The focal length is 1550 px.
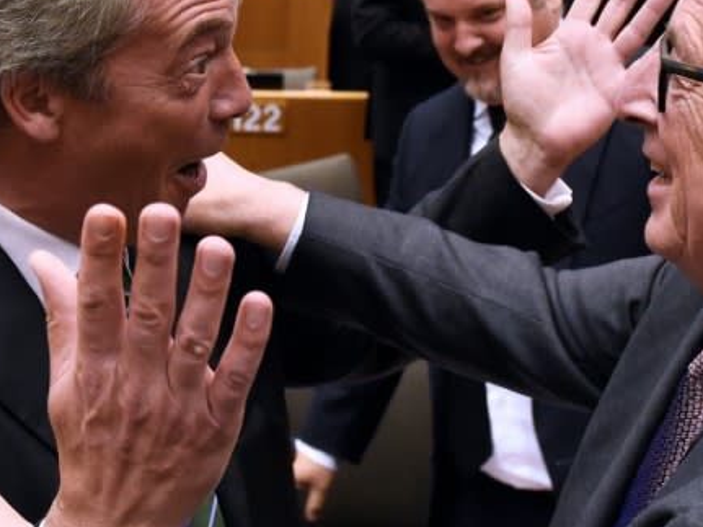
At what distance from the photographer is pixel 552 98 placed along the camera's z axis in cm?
193

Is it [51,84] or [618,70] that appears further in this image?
[618,70]

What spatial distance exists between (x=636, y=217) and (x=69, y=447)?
1.84 m

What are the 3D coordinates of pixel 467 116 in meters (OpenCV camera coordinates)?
(0.23, -0.29, 3.09)

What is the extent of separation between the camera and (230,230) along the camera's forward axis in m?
1.79

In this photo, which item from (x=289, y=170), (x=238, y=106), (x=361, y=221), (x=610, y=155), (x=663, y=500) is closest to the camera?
(x=663, y=500)

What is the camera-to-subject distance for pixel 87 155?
4.97 ft

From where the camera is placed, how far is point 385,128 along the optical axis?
4.80 m

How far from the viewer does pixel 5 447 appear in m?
1.45

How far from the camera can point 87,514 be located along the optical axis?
1.13 m

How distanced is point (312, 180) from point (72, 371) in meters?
2.58

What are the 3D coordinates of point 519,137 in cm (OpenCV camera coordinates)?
(21, -16, 193)

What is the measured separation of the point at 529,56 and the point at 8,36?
767mm

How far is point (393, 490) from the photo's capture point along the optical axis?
10.4 ft

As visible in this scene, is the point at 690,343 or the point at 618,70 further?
the point at 618,70

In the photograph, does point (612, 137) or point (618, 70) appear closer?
point (618, 70)

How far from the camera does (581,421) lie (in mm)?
2661

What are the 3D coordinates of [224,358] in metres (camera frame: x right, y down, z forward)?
(-0.09, 0.07, 1.11)

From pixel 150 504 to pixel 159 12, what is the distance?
1.79 feet

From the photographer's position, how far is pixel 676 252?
1.48m

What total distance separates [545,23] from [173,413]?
2045 millimetres

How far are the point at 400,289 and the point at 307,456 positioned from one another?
1.16 metres

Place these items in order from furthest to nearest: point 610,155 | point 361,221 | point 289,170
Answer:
point 289,170 > point 610,155 > point 361,221
